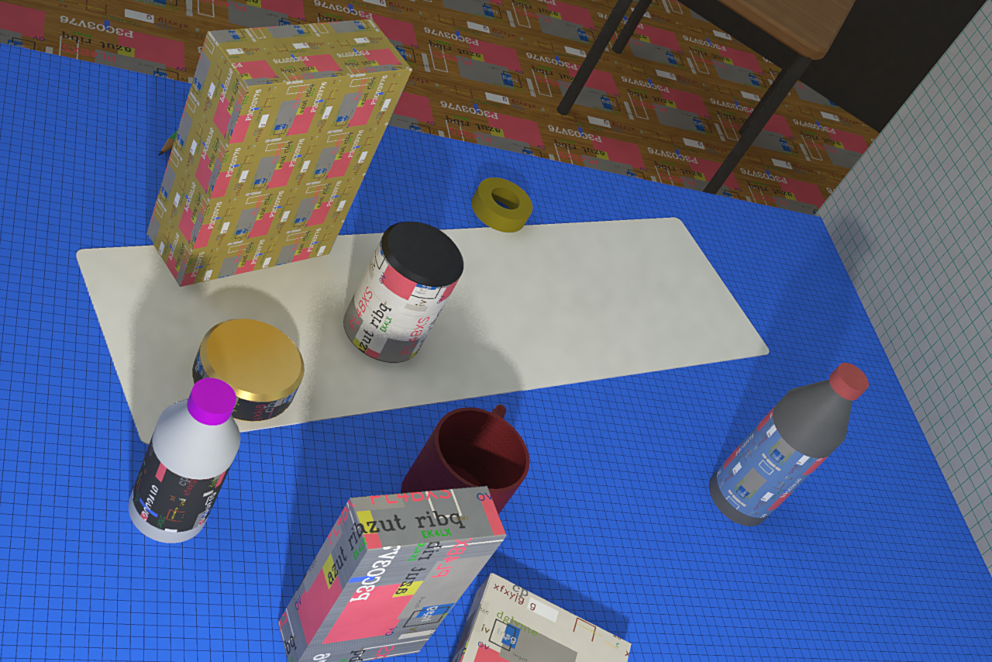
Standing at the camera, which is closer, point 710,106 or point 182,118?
point 182,118

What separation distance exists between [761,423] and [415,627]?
39.1 centimetres

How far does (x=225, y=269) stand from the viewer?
1082 millimetres

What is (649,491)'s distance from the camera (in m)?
1.132

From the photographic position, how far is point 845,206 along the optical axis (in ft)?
5.007

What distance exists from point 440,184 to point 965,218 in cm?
56.3

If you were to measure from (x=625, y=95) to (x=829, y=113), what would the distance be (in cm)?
69.5

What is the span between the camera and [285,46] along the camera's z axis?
3.170 feet

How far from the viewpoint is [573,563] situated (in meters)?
1.043

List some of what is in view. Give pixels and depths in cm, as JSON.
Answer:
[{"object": "box", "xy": [390, 574], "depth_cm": 80.4}, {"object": "mug", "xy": [471, 456], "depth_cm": 104.3}]

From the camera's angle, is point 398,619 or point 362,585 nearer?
point 362,585

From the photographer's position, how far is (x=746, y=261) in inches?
56.49

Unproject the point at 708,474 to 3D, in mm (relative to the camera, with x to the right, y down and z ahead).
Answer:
(200, 135, 1179)

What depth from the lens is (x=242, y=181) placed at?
100.0 centimetres

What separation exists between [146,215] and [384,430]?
289 millimetres

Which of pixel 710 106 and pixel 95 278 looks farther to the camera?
pixel 710 106

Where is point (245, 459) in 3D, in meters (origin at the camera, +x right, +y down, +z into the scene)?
(-0.196, 0.100, 0.978)

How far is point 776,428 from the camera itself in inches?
42.72
